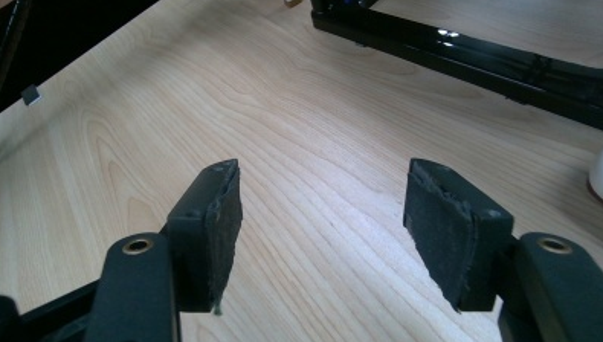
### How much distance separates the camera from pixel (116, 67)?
402 mm

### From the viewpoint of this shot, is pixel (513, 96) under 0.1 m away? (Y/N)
N

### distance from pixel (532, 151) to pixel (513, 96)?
41 mm

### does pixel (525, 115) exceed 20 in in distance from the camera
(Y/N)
N

